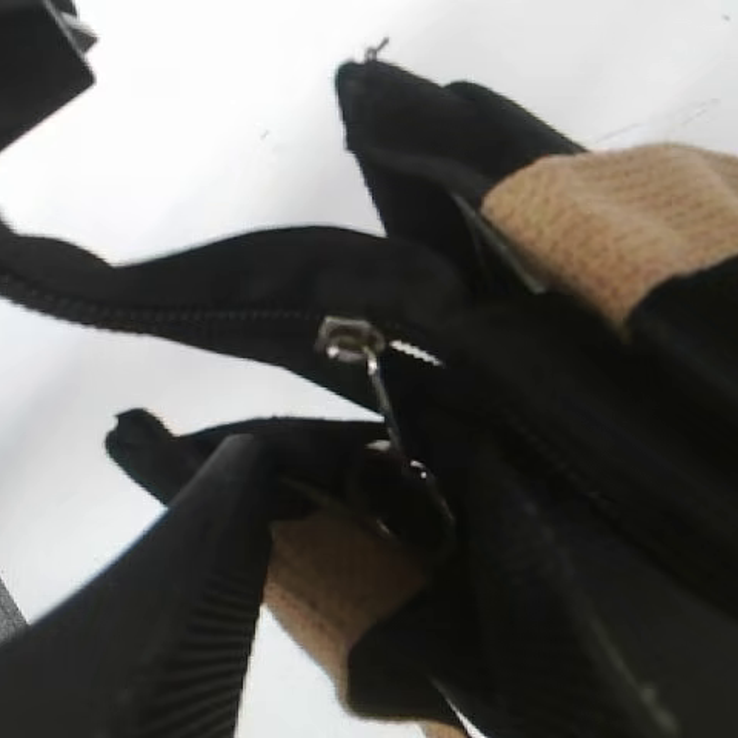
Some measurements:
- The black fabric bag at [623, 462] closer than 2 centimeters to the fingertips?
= no
